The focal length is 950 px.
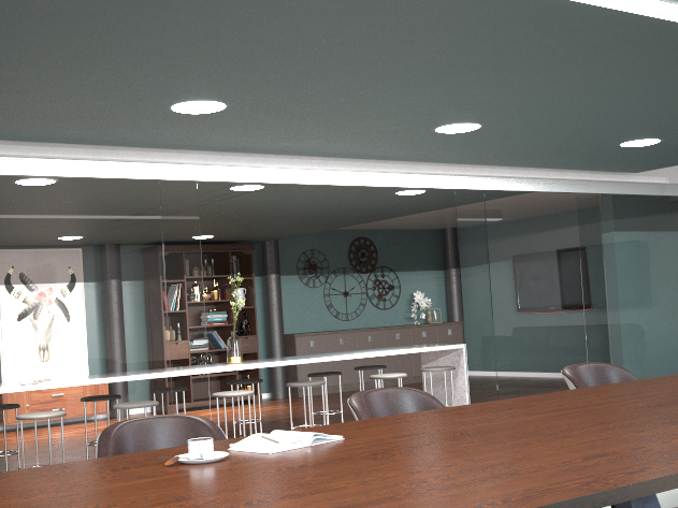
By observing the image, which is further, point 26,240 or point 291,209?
point 291,209

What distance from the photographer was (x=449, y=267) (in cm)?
1429

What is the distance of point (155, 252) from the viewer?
5315 millimetres

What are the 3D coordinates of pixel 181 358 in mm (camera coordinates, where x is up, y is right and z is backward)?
(-591, -895, -5363)

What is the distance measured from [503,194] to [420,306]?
7.24 m

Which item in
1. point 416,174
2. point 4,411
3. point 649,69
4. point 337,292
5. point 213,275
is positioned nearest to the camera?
point 649,69

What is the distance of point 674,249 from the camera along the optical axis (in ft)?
26.7

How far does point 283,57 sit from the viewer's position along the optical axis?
358cm

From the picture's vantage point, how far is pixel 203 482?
2.12m

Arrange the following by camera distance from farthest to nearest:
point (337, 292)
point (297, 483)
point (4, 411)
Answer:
point (337, 292) > point (4, 411) > point (297, 483)

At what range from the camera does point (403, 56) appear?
368 centimetres

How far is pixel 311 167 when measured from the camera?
232 inches

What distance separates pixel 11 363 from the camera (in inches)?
189

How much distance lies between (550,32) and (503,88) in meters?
0.86

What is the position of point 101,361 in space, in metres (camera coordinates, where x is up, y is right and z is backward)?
(-0.58, -1.28, -5.08)

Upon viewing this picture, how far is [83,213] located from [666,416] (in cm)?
334

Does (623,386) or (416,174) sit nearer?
(623,386)

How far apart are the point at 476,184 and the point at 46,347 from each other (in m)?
3.29

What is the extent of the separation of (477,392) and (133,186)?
2871 mm

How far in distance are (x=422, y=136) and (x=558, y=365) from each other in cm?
258

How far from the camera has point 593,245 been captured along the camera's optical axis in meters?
7.52

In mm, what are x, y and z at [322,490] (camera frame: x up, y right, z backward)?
(-487, -33, -1946)
